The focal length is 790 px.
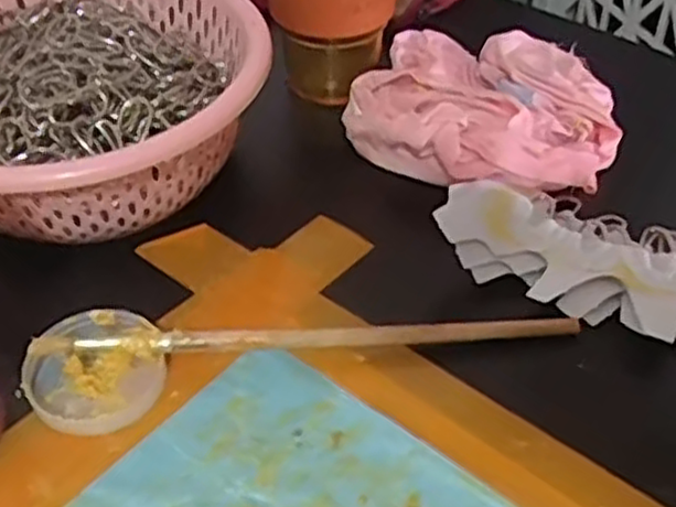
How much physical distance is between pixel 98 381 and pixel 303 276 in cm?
12.4

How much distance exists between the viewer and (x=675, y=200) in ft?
2.140

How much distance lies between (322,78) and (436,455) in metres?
0.295

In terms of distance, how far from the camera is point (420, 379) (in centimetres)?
39.0

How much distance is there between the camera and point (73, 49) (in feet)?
1.527

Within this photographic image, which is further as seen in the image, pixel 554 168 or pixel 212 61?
pixel 212 61

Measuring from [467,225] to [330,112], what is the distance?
0.555ft

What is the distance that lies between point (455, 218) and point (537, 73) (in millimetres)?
164

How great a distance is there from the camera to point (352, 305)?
42.6 centimetres

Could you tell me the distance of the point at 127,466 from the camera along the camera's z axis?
357 mm

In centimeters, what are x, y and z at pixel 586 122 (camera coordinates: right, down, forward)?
(15.3, -8.1, 49.1)

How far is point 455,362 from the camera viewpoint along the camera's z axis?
1.293 feet

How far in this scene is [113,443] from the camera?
1.201 feet

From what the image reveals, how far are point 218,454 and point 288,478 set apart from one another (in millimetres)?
34

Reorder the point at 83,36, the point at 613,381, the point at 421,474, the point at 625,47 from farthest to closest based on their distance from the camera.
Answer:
the point at 625,47, the point at 83,36, the point at 613,381, the point at 421,474

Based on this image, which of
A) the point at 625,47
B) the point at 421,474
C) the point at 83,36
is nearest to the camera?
the point at 421,474

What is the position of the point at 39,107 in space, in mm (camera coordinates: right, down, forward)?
(-167, -81, 439)

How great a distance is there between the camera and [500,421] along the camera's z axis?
37.3cm

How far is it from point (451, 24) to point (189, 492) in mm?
449

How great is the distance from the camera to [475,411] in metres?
0.378

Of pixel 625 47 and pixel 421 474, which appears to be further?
pixel 625 47

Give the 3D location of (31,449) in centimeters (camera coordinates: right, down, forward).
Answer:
(-14.2, 9.1, 36.6)

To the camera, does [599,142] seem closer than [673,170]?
Yes
